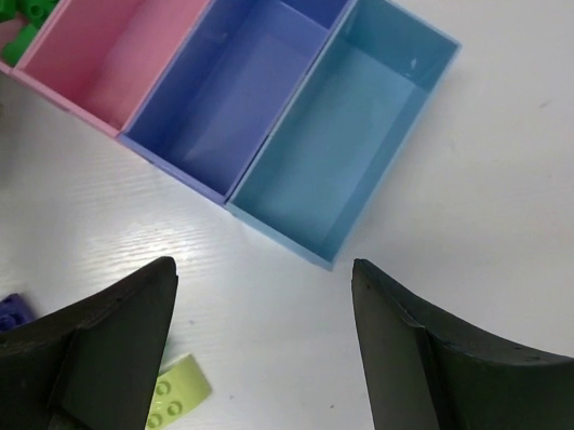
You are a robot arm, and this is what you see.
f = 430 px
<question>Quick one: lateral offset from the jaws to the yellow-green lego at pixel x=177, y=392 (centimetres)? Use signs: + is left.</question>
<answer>6.4</answer>
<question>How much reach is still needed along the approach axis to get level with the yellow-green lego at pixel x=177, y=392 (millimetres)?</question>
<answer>12</answer>
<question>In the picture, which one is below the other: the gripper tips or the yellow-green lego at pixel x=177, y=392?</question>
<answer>The yellow-green lego at pixel x=177, y=392.</answer>
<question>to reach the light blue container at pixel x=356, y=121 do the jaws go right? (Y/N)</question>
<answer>Y.</answer>
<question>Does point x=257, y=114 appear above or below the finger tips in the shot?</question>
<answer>Above.</answer>
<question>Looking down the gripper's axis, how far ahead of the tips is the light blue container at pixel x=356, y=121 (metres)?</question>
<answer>0.186</answer>
